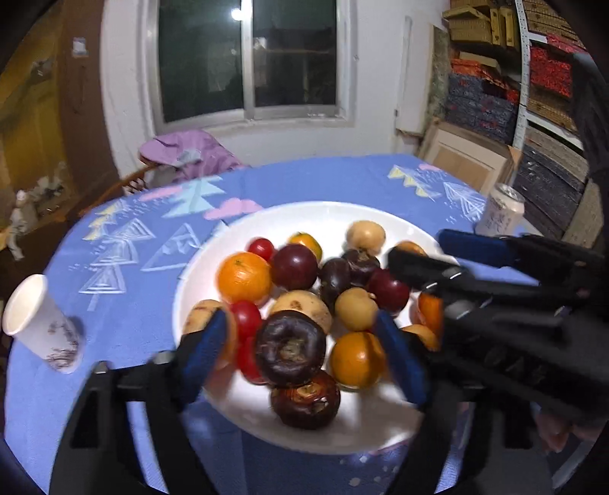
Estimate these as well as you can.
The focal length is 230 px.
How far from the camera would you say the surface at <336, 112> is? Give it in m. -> 1.228
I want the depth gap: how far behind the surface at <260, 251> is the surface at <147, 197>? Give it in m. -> 0.166
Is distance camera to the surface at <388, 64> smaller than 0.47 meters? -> no
